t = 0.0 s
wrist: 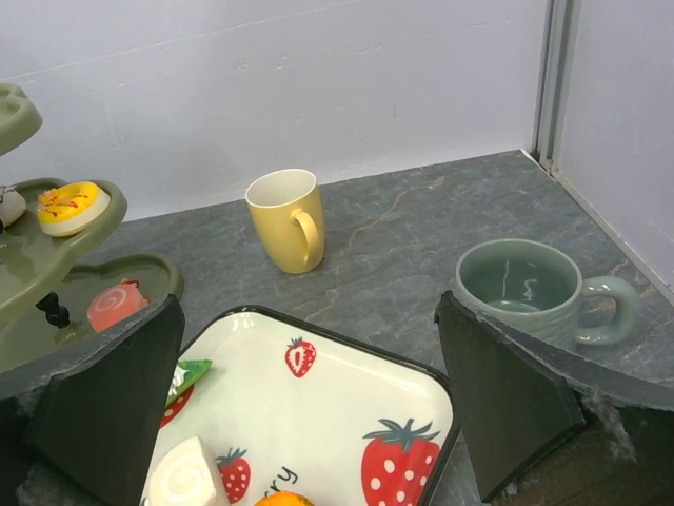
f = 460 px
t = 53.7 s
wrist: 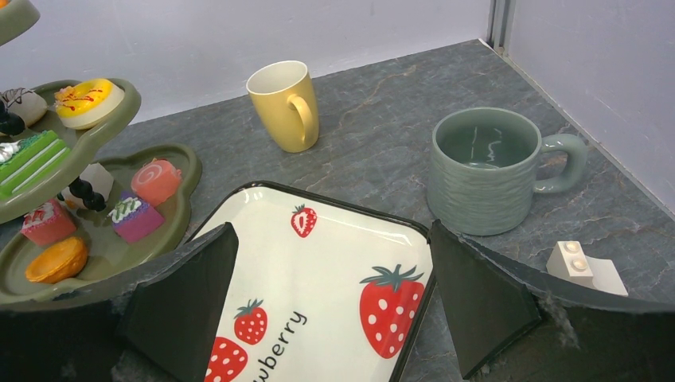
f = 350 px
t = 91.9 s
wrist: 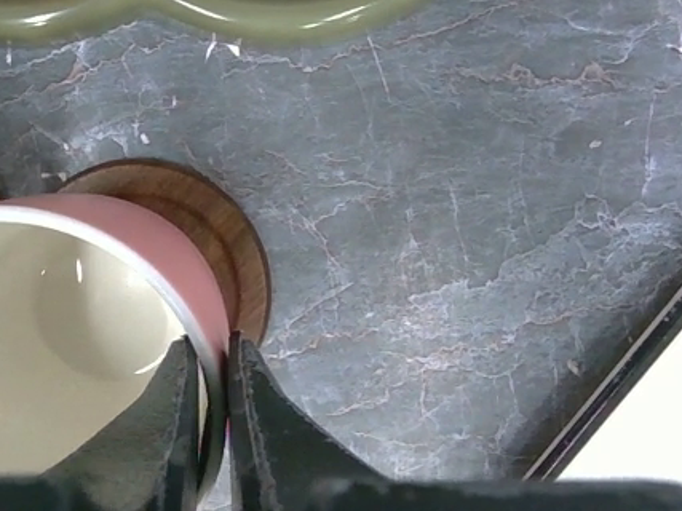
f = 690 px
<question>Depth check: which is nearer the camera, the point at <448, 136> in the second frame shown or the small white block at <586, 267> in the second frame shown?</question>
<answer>small white block at <586, 267> in the second frame shown</answer>
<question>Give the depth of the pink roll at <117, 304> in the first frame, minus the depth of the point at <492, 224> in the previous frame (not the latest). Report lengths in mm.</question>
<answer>162</answer>
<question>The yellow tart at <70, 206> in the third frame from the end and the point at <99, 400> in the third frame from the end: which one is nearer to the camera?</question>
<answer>point at <99, 400> in the third frame from the end</answer>
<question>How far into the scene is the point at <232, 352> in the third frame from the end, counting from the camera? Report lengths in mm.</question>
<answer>447</answer>
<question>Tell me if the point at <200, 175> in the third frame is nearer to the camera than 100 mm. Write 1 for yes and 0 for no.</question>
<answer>0</answer>
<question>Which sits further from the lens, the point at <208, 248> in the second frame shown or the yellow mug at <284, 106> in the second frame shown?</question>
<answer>yellow mug at <284, 106> in the second frame shown</answer>
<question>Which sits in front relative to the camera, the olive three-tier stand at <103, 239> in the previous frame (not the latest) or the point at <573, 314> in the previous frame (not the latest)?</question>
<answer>point at <573, 314> in the previous frame (not the latest)</answer>
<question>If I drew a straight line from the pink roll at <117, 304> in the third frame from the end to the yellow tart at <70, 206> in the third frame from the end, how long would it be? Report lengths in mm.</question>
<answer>119</answer>
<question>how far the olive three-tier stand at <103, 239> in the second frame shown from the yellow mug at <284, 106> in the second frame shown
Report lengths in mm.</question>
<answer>285</answer>
